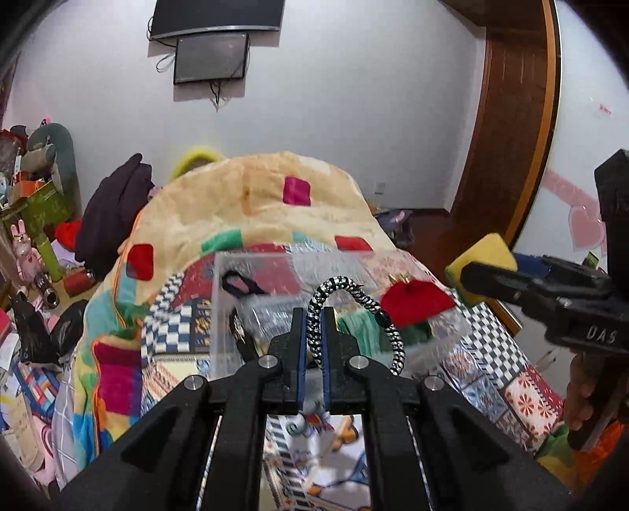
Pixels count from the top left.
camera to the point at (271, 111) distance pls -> 1.2 m
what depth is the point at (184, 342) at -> 0.2 m
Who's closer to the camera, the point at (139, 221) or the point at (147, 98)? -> the point at (139, 221)
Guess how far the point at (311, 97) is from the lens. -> 1.2 m
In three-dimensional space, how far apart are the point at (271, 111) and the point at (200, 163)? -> 0.5 m
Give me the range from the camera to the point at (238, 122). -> 1.2 m
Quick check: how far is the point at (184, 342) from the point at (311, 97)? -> 1.5 m
